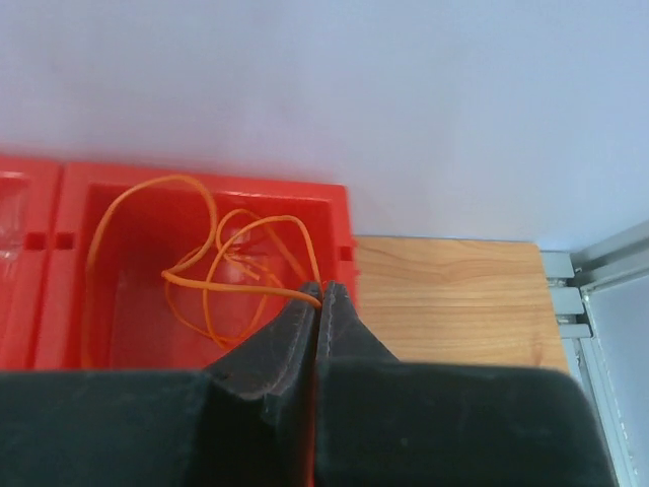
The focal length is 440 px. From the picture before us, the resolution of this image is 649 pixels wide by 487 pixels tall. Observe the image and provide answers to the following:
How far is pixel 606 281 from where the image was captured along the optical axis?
35.4 centimetres

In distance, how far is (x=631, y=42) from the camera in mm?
143

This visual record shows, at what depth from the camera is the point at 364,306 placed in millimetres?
275

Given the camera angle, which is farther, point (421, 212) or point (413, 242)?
point (413, 242)

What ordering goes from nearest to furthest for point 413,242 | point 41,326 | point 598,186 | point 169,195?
point 41,326, point 169,195, point 598,186, point 413,242

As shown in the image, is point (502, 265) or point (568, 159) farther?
point (502, 265)

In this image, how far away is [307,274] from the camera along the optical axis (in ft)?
0.767

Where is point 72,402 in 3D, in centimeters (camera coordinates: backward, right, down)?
(-3.3, -1.9, 1.2)

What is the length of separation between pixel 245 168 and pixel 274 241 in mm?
46

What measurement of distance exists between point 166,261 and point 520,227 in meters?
0.230

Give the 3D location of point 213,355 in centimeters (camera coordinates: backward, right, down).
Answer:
(-23.2, -5.9, 5.9)

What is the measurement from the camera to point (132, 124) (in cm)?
17.0

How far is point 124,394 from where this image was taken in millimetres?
33

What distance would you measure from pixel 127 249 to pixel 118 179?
0.172ft

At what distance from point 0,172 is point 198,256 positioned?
0.292 ft

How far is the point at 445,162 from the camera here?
21.2 centimetres

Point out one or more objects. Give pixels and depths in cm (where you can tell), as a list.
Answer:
- orange wire [204,266]
- red bins [335,208]: 20.3 cm

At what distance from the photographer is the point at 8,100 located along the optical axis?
0.153 metres
